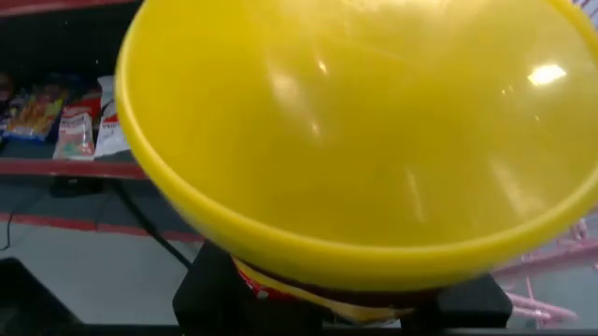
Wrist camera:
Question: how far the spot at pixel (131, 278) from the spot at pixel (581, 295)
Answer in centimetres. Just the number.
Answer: 139.1

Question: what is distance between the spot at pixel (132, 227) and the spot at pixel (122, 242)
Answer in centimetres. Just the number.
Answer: 13.8

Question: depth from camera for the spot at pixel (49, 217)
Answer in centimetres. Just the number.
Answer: 119.5

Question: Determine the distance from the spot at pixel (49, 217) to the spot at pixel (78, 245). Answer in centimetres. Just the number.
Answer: 15.4

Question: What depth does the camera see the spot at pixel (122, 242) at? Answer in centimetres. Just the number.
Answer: 116.8

